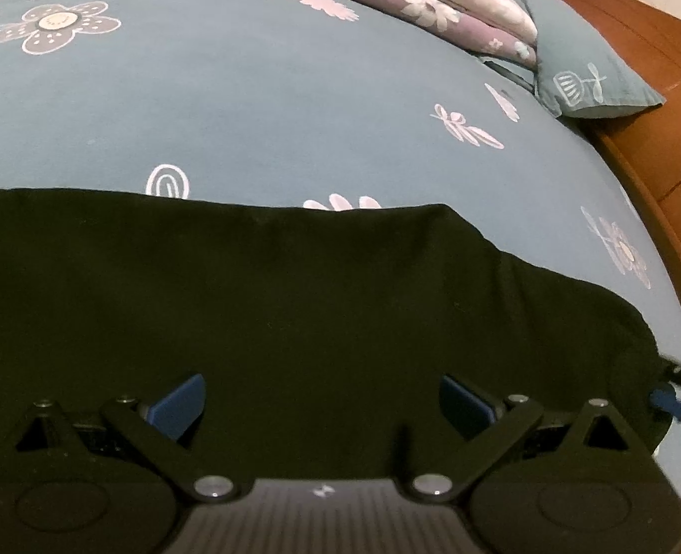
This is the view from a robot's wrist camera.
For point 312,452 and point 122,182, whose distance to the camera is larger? Point 122,182 is the more distant one.
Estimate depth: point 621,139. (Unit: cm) Its depth is about 82.0 cm.
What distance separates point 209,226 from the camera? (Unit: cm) Around 19.4 cm.
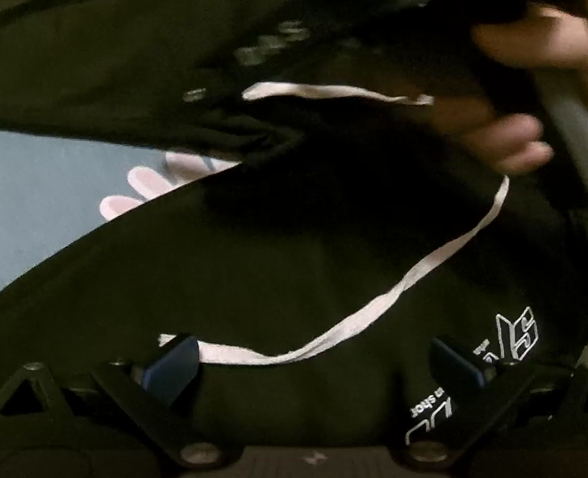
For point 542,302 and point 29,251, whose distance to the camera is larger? Point 542,302 is the more distant one.
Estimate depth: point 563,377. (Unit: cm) Its depth is about 7.9 cm.
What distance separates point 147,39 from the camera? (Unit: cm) Around 23.5 cm.
